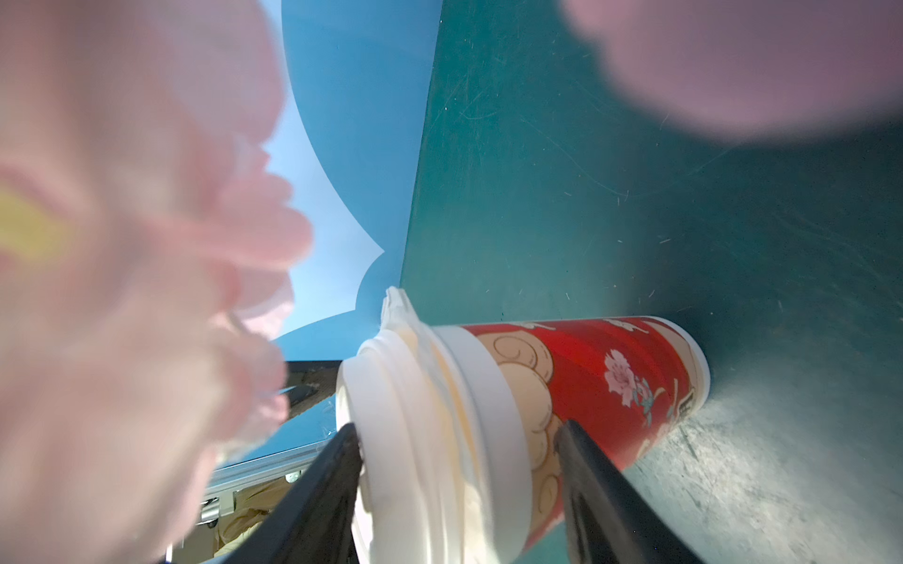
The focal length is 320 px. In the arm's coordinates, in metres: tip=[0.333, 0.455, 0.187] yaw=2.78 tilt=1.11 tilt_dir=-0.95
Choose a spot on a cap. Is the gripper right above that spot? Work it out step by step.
Cap: at (390, 415)
Spot straight below the gripper: (451, 452)
Gap right in the picture ≈ -0.002 m
Gap up in the picture ≈ 0.013 m
Picture right, in the arm's axes = (cos(yaw), sin(yaw)) = (cos(2.78), sin(2.78)) = (-0.935, 0.354)
Picture up, in the arm's axes = (-sin(yaw), cos(yaw)) = (-0.354, -0.935)
Move = gap right × picture right + gap up × picture up = -0.002 × (-0.935, 0.354) + 0.013 × (-0.354, -0.935) = (-0.003, -0.013) m
Goal = tip + move = (0.333, 0.455) + (-0.003, -0.013) = (0.330, 0.442) m
Distance to move = √((-0.003)² + (-0.013)²) = 0.013 m
Lined up (within 0.02 m)? 0.013 < 0.02, so yes
